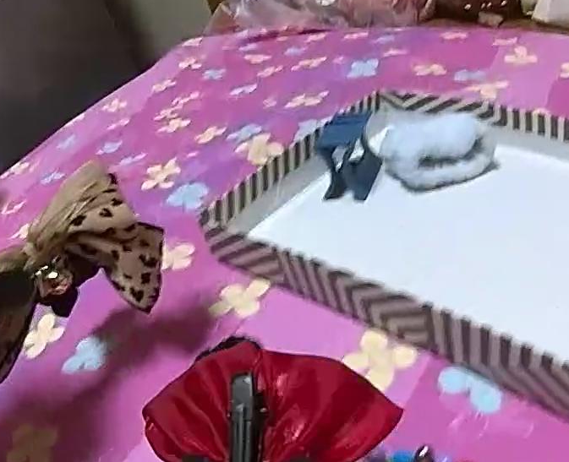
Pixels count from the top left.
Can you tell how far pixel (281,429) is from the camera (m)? 0.127
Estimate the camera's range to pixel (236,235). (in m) 0.324
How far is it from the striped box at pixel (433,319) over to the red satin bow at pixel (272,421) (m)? 0.126
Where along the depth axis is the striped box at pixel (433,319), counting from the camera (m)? 0.231
